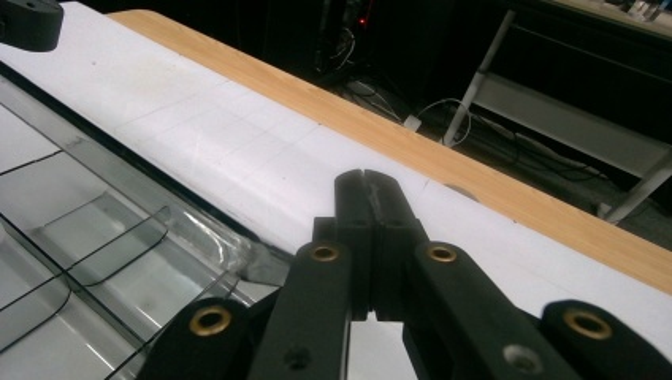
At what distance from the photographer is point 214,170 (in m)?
0.273

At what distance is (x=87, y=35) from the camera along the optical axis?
397 millimetres

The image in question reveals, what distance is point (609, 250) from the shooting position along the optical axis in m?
0.317

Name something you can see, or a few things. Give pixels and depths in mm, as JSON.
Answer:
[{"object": "box", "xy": [95, 262], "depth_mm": 198}]

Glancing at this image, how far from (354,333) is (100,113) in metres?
0.282

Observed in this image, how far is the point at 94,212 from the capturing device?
0.222m

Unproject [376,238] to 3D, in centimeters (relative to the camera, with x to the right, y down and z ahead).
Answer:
(1.0, 1.2, 8.2)

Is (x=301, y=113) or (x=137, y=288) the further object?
(x=301, y=113)

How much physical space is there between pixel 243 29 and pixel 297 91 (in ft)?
3.472

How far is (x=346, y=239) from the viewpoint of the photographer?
81 millimetres

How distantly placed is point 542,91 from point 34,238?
1581mm

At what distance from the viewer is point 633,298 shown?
0.253 metres

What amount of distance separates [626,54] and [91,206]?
154.9 cm

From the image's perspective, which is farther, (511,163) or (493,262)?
(511,163)

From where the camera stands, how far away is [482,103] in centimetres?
149.5

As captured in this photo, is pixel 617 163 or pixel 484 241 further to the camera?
pixel 617 163

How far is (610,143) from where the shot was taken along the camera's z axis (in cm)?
132.4

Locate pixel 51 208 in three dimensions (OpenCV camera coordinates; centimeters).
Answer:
(-18.2, 1.2, 21.9)
